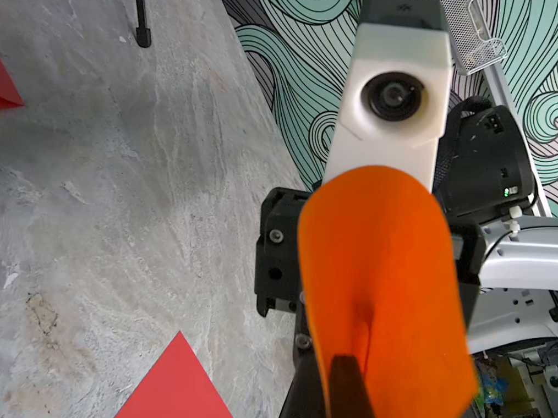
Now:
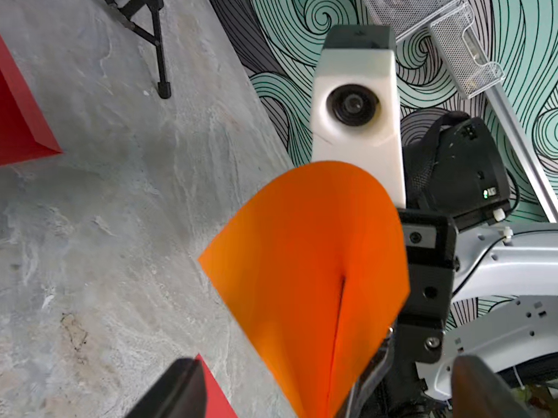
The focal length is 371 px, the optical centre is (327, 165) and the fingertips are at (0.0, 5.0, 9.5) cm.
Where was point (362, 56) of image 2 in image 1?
[410, 37]
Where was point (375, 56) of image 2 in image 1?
[426, 39]
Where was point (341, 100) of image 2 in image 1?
[379, 89]
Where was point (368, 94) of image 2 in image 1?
[414, 85]
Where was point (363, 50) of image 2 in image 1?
[411, 30]
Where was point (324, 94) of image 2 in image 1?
[361, 82]
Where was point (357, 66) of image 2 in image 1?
[404, 49]
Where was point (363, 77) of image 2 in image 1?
[412, 64]
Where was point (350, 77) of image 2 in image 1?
[396, 63]
